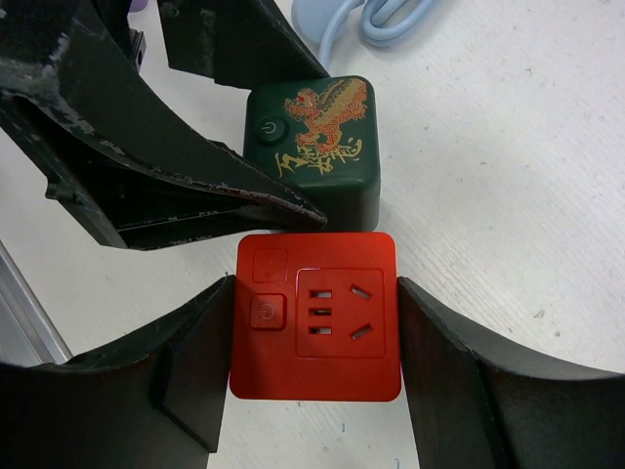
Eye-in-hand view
Test: the red cube socket adapter @ (315,337) width greater than 4.1 cm?
(A) No
(B) Yes
Answer:
B
For this photo, is the dark green cube adapter @ (311,131) or the red cube socket adapter @ (315,337) closer to the camera?
(A) the dark green cube adapter
(B) the red cube socket adapter
Answer:
B
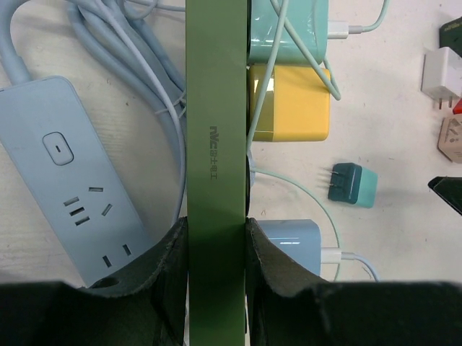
Test: the teal plug @ (354,183) width greater than 9 cm?
(A) No
(B) Yes
Answer:
A
For this photo, is the teal plug @ (354,183) or the yellow plug @ (296,109) closer to the camera?
(A) the teal plug
(B) the yellow plug
Answer:
B
